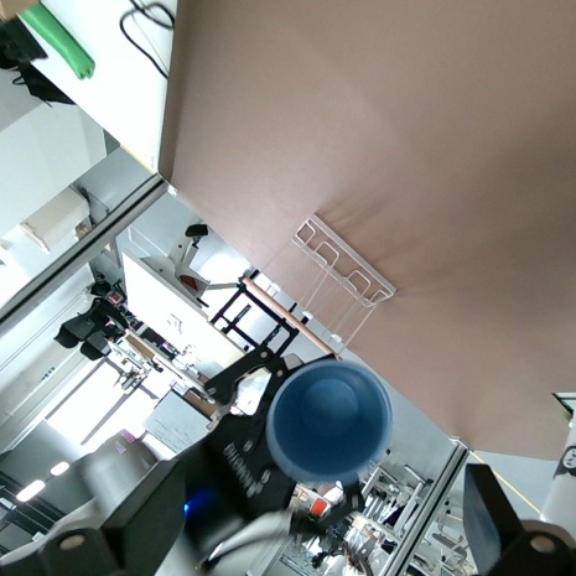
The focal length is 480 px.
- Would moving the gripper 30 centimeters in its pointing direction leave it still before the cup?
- no
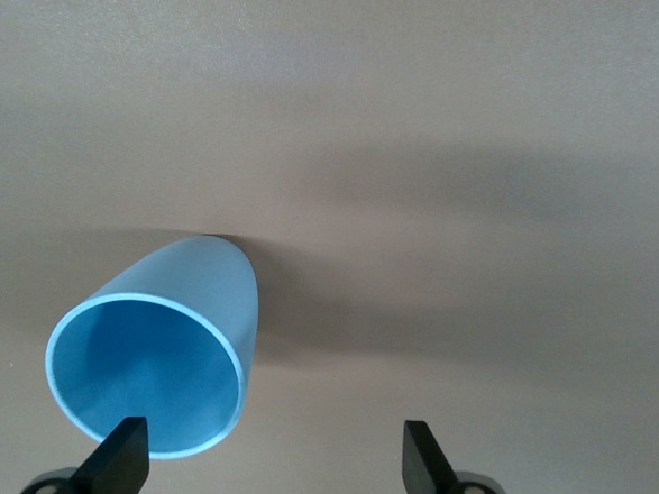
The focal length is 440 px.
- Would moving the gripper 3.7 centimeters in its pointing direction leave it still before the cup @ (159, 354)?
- yes
